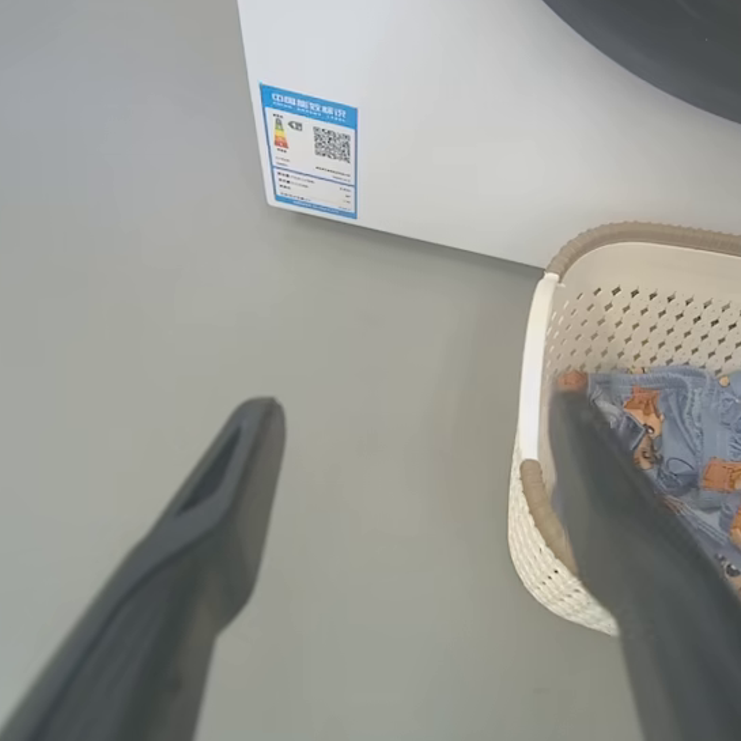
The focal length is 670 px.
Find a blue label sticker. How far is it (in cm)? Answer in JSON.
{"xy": [312, 123], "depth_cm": 43.2}
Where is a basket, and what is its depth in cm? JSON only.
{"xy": [657, 297], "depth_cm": 42.6}
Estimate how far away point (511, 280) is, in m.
0.525
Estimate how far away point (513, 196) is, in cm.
45.3
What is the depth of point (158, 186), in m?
0.541
